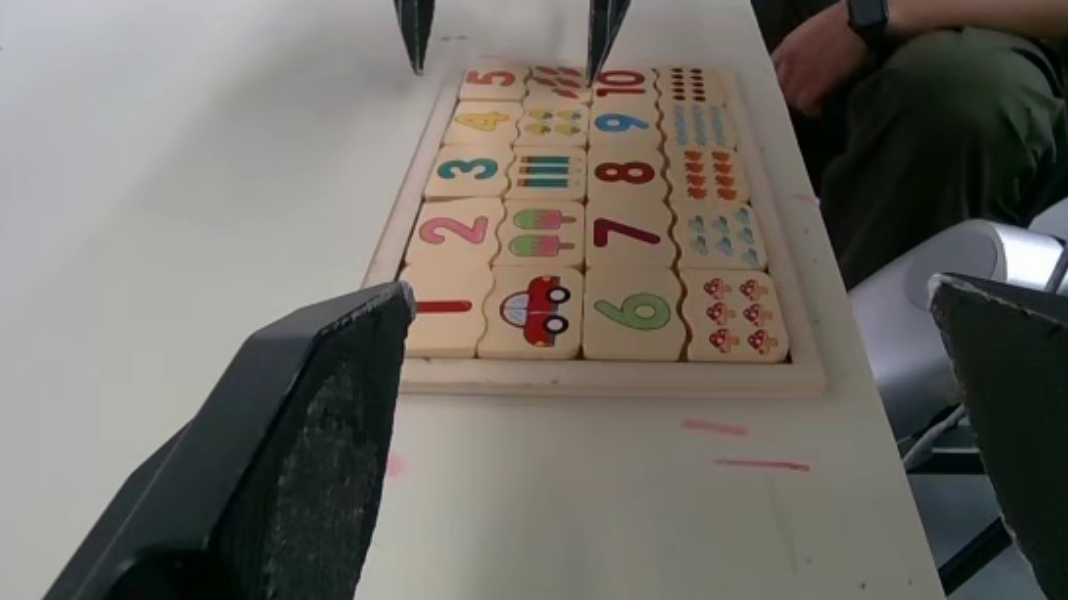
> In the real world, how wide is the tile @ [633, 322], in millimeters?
26 mm
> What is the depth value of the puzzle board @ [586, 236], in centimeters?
24.8 cm
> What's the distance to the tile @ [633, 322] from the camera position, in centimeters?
21.7 cm
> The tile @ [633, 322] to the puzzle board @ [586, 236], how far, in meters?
0.041 m
